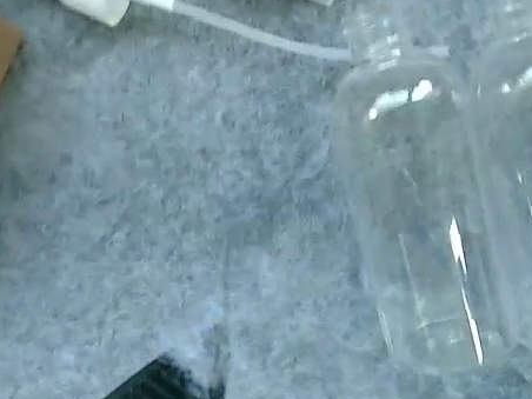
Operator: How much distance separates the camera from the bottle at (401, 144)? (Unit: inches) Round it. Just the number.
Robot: 7
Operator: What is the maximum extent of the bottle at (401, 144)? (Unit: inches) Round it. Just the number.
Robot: 5
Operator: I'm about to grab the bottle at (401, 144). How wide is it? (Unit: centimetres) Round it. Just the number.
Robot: 4
